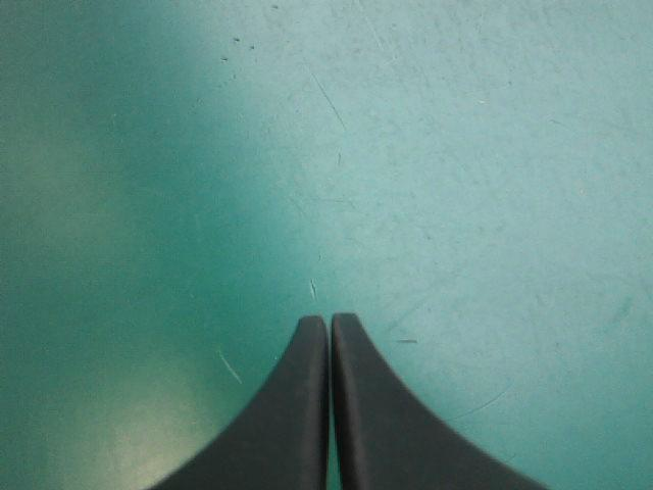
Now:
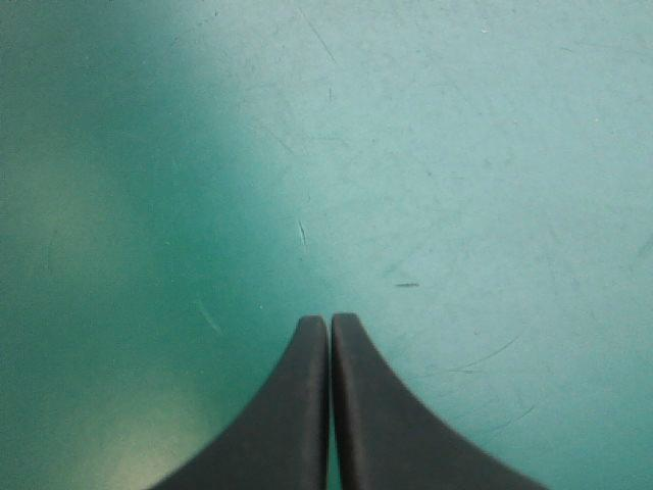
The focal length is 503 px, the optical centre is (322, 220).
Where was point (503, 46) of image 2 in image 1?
[499, 117]
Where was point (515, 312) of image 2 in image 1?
[502, 369]
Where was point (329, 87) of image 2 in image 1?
[338, 151]
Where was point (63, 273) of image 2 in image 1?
[95, 321]
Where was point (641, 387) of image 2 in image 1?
[609, 440]
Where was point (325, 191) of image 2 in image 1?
[334, 251]
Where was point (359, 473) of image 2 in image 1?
on the gripper
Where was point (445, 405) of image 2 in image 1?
hidden
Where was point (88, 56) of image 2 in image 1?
[115, 114]
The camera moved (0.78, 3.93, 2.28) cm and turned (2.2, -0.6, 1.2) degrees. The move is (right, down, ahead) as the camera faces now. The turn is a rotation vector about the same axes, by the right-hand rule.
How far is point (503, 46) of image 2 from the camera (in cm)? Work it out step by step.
In image 1: (499, 117)
Lens distortion: small
With the camera's turn undone = (499, 117) rotated by (-2.2, 0.6, -1.2) degrees = (502, 133)
Parallax in y = 133 - 46 = 87 px
Pixels from centre = 133 - 220 = -87 px
Depth = (focal length * move down - pixels from centre * move ahead) / parallax = (503 * 3.93 - (-87) * 2.28) / 87 = (1976.79 - (-198.36)) / 87 = 2175.15 / 87 = 25.0 cm
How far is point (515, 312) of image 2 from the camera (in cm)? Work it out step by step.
In image 1: (502, 369)
Lens distortion: small
With the camera's turn undone = (502, 369) rotated by (-2.2, 0.6, -1.2) degrees = (514, 387)
Parallax in y = 387 - 312 = 75 px
Pixels from centre = 387 - 220 = 167 px
Depth = (focal length * move down - pixels from centre * move ahead) / parallax = (503 * 3.93 - 167 * 2.28) / 75 = (1976.79 - 380.76) / 75 = 1596.03 / 75 = 21.3 cm
